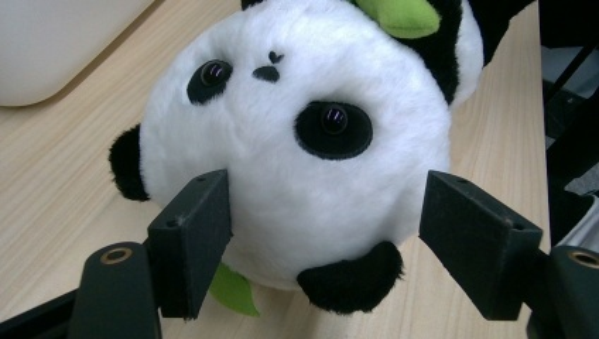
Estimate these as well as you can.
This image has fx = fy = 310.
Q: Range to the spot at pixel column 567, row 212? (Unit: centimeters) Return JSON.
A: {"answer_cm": 34.6}
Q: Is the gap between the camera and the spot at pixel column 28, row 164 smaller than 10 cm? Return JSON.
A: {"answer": false}
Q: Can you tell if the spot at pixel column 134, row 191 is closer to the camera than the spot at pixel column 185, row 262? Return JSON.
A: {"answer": false}
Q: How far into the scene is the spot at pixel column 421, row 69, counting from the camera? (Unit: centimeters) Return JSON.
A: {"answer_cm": 10.7}
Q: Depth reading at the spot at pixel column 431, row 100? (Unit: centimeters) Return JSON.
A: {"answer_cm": 10.7}
